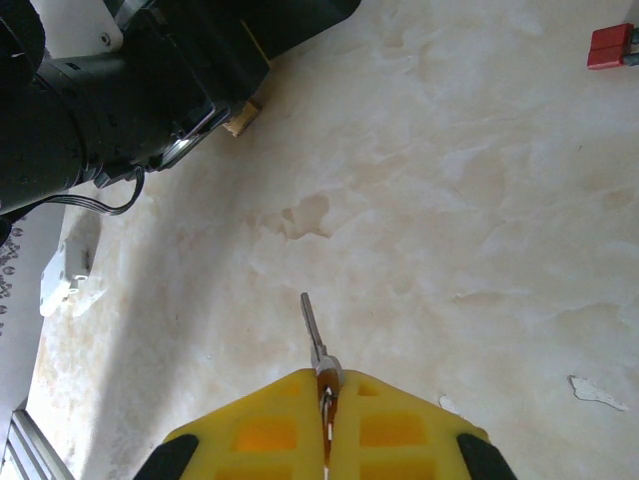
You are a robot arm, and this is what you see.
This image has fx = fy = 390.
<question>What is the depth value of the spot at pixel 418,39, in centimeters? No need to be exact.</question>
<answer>approx. 20 centimeters</answer>
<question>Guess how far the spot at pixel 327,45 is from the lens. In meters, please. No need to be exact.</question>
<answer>approx. 0.25 meters</answer>
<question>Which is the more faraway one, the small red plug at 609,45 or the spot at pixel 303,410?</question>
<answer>the small red plug at 609,45</answer>
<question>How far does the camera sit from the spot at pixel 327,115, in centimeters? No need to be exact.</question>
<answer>approx. 24 centimeters</answer>
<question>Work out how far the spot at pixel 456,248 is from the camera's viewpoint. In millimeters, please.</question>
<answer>approx. 173 millimeters</answer>
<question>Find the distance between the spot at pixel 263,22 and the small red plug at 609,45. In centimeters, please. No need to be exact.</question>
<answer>approx. 19 centimeters</answer>
